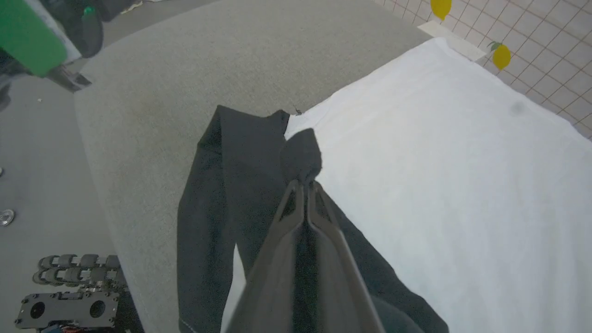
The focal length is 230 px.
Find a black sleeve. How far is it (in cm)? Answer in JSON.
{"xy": [204, 235], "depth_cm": 17.9}
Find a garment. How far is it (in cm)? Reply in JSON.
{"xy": [235, 188], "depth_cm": 18.4}
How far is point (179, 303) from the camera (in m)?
0.16
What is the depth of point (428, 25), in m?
0.75
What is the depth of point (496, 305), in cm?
15.3
